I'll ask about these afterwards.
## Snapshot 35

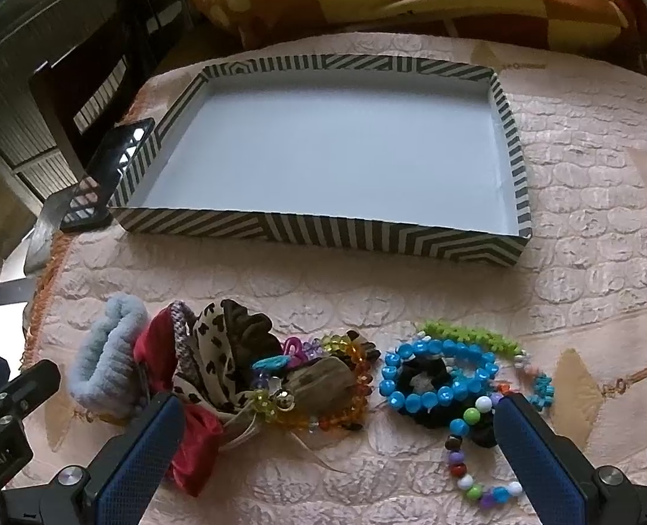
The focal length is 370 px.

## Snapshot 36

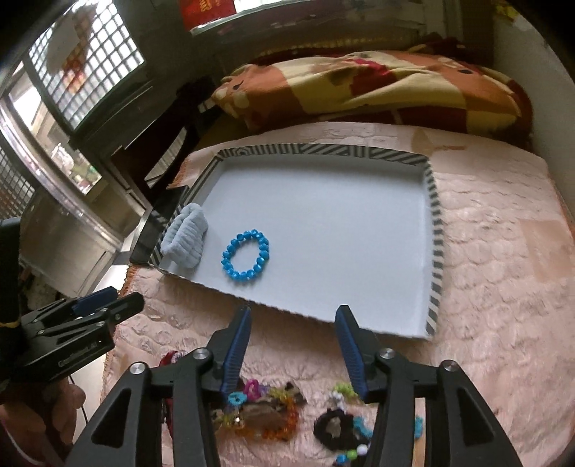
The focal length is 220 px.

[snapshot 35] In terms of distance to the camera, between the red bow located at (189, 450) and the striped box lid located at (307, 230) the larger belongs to the striped box lid.
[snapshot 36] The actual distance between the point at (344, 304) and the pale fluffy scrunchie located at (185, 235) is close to 19.3cm.
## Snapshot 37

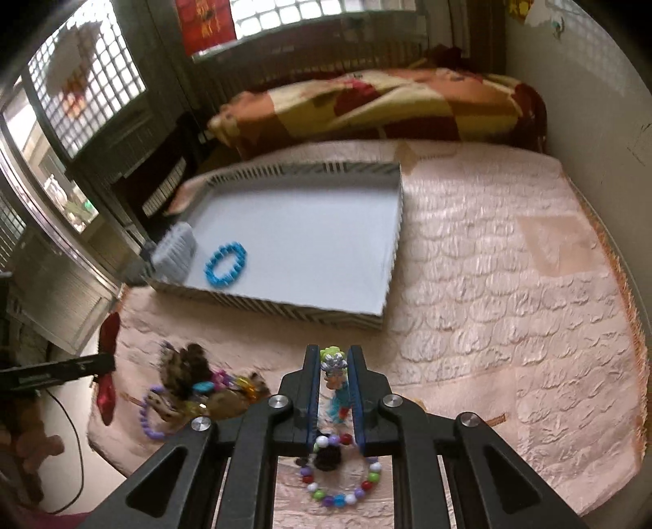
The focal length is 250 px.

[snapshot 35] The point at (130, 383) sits 19.8cm from the camera.
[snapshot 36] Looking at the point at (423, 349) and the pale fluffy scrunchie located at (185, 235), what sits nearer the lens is the point at (423, 349).
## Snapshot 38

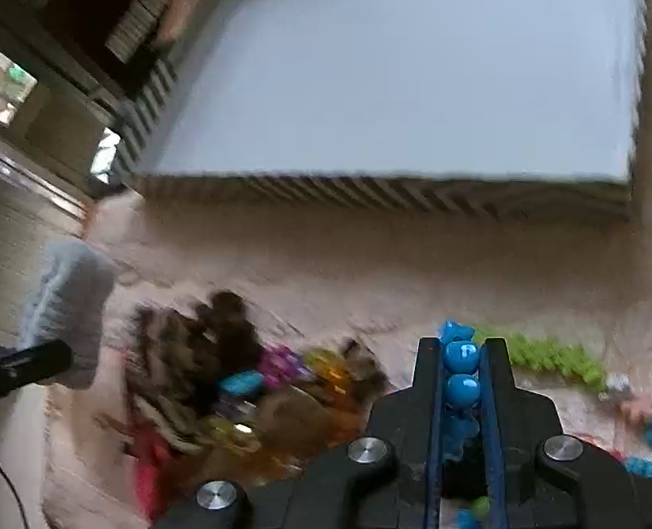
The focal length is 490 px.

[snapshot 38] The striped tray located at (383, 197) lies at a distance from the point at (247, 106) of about 15.3cm.
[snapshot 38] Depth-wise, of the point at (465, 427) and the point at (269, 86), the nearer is the point at (465, 427).
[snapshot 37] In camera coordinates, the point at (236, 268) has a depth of 28.3cm.
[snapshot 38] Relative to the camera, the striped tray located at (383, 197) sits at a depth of 20.1cm.
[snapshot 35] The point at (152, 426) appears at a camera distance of 8.6cm.
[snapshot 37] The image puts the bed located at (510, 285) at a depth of 21.5cm.
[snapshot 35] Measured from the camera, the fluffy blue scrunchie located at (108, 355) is 19.5cm away.
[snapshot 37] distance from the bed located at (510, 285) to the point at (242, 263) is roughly 30.4cm
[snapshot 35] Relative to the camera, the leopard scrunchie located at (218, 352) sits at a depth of 18.3cm.
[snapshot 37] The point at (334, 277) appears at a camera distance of 25.8cm.
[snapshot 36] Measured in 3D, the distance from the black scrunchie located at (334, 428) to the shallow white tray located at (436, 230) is 20.5cm.
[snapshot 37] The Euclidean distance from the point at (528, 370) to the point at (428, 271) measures 14.4cm.
